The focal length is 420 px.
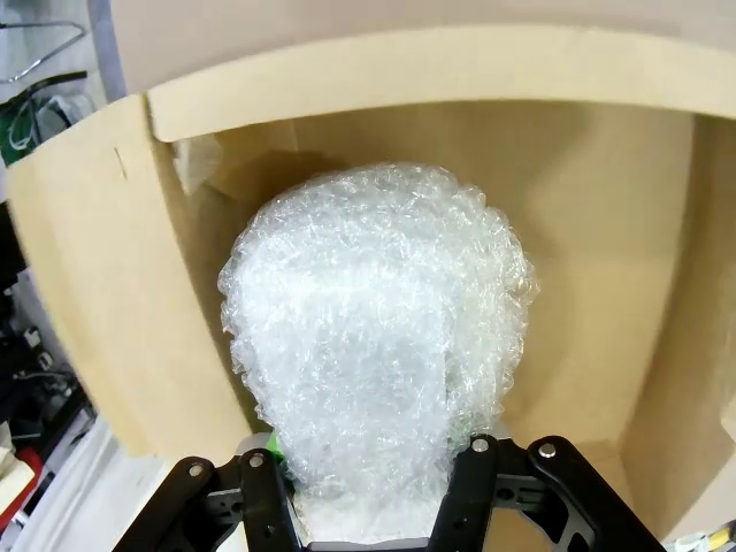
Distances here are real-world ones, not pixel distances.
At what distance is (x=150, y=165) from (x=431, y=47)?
0.232ft

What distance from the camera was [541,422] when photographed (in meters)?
0.223

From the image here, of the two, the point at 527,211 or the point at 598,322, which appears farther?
the point at 598,322

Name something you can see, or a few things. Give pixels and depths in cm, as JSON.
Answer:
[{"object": "bubble-wrapped clock", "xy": [380, 346], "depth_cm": 9.6}, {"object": "brown cardboard box", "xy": [598, 229], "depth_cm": 16.4}]

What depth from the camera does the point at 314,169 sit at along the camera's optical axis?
16.7 cm

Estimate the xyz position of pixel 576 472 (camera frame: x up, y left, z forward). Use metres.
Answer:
(-0.048, -0.052, 0.090)

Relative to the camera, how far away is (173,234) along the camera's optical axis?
0.327 ft

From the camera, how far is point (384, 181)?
0.105 meters

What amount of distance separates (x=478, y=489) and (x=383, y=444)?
2.7cm

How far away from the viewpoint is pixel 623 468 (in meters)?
0.213

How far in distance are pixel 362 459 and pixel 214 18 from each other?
0.178 meters

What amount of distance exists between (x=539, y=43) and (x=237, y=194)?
0.097m

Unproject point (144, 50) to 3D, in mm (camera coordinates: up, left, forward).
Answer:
(110, 107, 155)

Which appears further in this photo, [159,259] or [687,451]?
[687,451]

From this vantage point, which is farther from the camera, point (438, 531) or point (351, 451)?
point (351, 451)

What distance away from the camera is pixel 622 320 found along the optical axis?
0.603 feet

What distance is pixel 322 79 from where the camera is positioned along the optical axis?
7.4cm

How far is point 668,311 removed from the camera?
0.175m
